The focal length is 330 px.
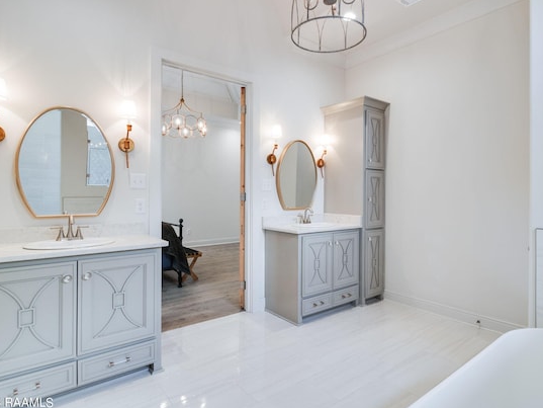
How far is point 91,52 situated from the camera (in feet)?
8.35

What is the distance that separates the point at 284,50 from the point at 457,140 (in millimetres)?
2058

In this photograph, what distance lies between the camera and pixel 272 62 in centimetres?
357

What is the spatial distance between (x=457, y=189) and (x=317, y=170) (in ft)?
5.02

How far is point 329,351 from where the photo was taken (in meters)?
2.54

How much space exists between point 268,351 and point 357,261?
148 centimetres

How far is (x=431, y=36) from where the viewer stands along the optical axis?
333cm

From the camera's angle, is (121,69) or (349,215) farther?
(349,215)

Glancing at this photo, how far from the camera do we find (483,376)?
1316mm

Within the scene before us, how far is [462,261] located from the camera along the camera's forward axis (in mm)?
3104

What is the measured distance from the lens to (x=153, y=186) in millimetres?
2785

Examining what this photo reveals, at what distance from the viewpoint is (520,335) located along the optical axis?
5.17 feet

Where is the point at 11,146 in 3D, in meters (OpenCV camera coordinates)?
(-1.71, -0.38, 2.27)

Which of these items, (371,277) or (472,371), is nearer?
(472,371)

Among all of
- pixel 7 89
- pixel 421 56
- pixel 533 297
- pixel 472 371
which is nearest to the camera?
pixel 472 371

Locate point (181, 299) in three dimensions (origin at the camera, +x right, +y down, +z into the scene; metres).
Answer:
(-1.04, 1.11, 3.89)

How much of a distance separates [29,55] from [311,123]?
8.70 feet

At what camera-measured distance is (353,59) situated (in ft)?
13.5

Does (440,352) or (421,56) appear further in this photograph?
(421,56)

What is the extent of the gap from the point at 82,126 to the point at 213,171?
198 inches

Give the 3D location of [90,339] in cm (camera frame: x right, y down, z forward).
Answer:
(-109, 82, 205)

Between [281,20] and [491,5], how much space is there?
79.4 inches

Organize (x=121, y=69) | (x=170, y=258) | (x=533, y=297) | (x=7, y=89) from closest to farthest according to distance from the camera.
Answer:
(x=533, y=297) → (x=7, y=89) → (x=121, y=69) → (x=170, y=258)
